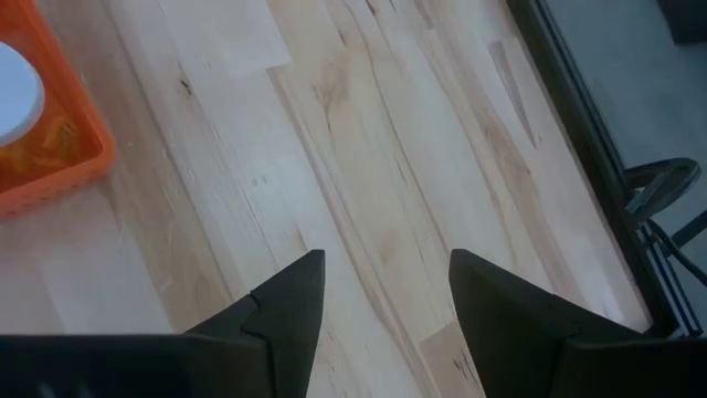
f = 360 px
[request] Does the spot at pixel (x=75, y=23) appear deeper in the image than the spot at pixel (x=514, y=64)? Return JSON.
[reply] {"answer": false}
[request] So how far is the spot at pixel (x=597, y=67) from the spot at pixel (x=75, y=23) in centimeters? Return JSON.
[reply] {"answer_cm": 203.6}
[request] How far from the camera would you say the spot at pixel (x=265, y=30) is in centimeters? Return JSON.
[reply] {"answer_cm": 24.9}
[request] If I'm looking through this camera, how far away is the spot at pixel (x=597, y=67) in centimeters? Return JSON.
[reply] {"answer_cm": 167.7}
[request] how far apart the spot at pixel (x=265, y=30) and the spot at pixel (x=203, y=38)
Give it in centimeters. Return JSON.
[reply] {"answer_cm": 4.2}
